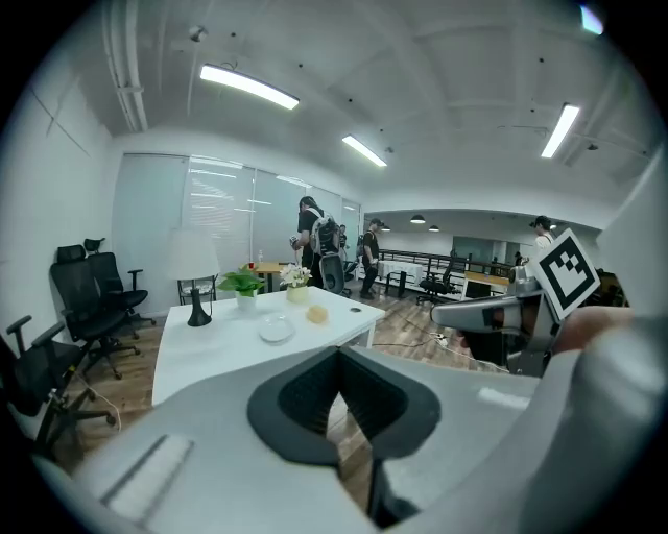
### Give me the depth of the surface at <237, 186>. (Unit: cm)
207.1 cm

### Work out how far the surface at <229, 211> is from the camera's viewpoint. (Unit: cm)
206.4 cm

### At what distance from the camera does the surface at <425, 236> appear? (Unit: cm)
375.0 cm

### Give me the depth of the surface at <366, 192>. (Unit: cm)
402.6 cm

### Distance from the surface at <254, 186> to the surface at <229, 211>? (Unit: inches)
23.2 in

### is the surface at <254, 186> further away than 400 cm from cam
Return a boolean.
False

